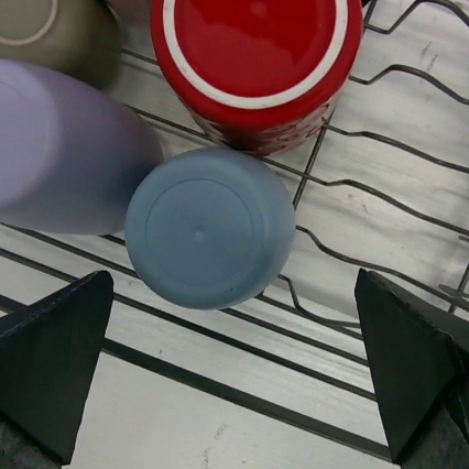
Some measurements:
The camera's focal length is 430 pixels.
To be placed on the lavender tumbler, does the upturned slate-blue cup have to go down or up in the frame?

up

Hey, quick question: would the upturned slate-blue cup be narrow enough for the gripper if the fingers open to 100 millimeters? Write 1 for yes and 0 for no.

1

To bring the upturned slate-blue cup to the olive-brown mug @ 26,15, should the robot move it toward the left or the right side of the image?

left

The lavender tumbler: which way does the red mug @ 258,31 have to move to get there, right or left?

left

vertically in the picture, does the lavender tumbler go down or up to reach the olive-brown mug @ 26,15?

up

To head to the lavender tumbler, should the red mug @ 258,31 move down or up in the image?

down

